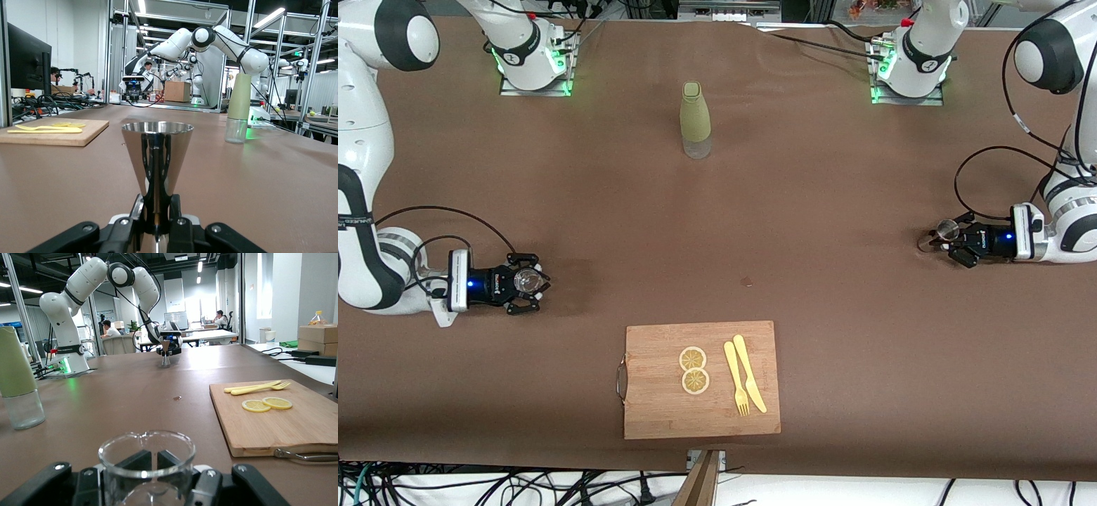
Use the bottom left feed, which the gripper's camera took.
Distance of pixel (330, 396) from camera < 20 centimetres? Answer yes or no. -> no
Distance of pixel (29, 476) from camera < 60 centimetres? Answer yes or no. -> yes
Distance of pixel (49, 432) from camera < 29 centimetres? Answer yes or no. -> no
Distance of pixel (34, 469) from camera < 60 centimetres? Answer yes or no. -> yes
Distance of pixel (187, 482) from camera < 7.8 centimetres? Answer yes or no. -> no
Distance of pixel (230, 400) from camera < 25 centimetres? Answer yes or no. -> no
